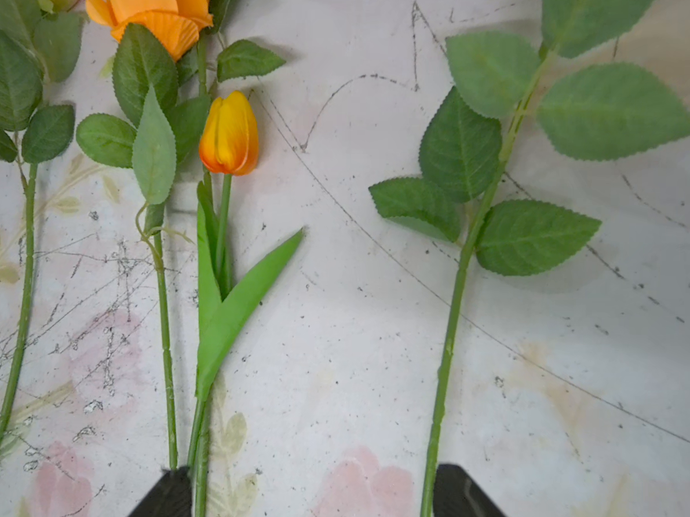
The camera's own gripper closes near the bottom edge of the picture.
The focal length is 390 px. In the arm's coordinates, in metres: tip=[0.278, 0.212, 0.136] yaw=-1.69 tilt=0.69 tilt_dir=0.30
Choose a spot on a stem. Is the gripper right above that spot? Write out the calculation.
Stem: at (30, 189)
Going straight down, the gripper lands at: (383, 403)
Gap right in the picture ≈ -0.265 m
Gap up in the picture ≈ 0.136 m
Picture right, in the arm's axes = (cos(yaw), sin(yaw)) = (cos(-1.69), sin(-1.69)) = (-0.119, -0.993)
Picture up, in the arm's axes = (-sin(yaw), cos(yaw)) = (0.993, -0.119)
Move = gap right * picture right + gap up * picture up = -0.265 * (-0.119, -0.993) + 0.136 * (0.993, -0.119) = (0.167, 0.247) m
New position = tip + move = (0.278, 0.212) + (0.167, 0.247) = (0.445, 0.459) m
Length of the move = sqrt(0.167^2 + 0.247^2) = 0.298 m
Lined up (within 0.02 m)? 0.298 >= 0.02, so no
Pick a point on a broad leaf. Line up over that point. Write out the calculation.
Broad leaf: at (609, 111)
Going straight down, the gripper lands at: (383, 403)
Gap right in the picture ≈ 0.096 m
Gap up in the picture ≈ 0.113 m
Picture right, in the arm's axes = (cos(yaw), sin(yaw)) = (cos(-1.69), sin(-1.69)) = (-0.119, -0.993)
Picture up, in the arm's axes = (-sin(yaw), cos(yaw)) = (0.993, -0.119)
Move = gap right * picture right + gap up * picture up = 0.096 * (-0.119, -0.993) + 0.113 * (0.993, -0.119) = (0.101, -0.109) m
New position = tip + move = (0.278, 0.212) + (0.101, -0.109) = (0.379, 0.103) m
Length of the move = sqrt(0.101^2 + (-0.109)^2) = 0.149 m
Lined up before moving (within 0.02 m)? 0.149 >= 0.02, so no
